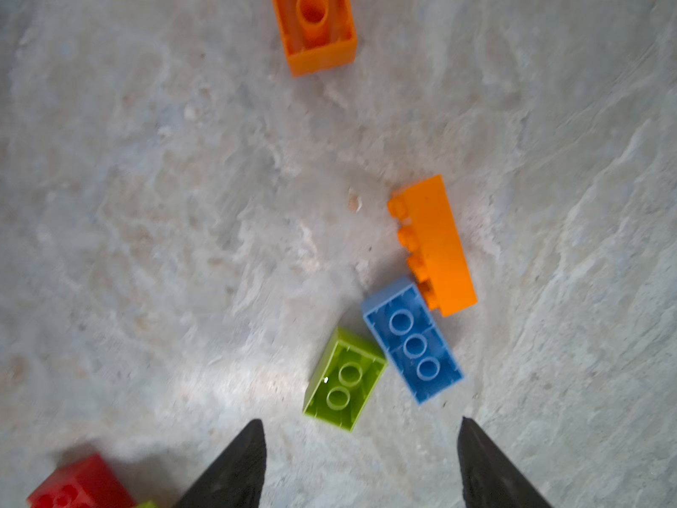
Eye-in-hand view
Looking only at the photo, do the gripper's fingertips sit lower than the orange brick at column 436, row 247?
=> Yes.
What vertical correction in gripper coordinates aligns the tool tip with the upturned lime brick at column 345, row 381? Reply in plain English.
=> The gripper's vertical error to the upturned lime brick at column 345, row 381, expressed in its own frame, is 4.1 centimetres down.
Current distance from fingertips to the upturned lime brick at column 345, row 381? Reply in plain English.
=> About 7.1 centimetres from the upturned lime brick at column 345, row 381.
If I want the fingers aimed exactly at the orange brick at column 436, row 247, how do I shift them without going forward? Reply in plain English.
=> The move is 3.8 centimetres to the right and 3.3 centimetres up.
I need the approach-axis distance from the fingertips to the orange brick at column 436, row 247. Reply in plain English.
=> Looks like 6.9 centimetres.
